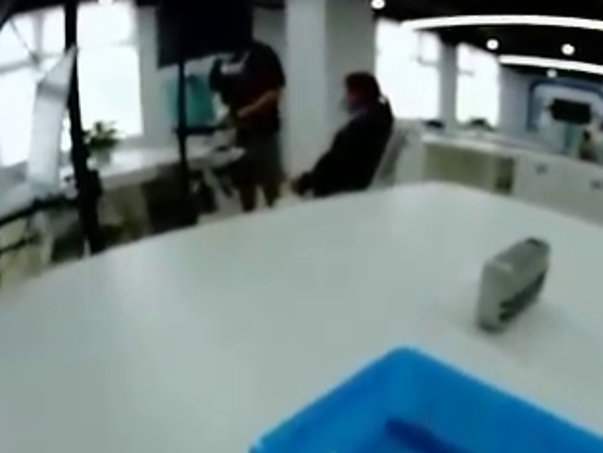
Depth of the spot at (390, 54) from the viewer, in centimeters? 478.0 centimeters
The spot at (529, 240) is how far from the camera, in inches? 15.4 inches
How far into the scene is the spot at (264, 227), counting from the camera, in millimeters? 699 millimeters
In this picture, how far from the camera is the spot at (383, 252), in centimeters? 56.2 centimeters
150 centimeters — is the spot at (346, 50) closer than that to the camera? no
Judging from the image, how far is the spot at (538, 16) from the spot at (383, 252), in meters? 4.398 meters
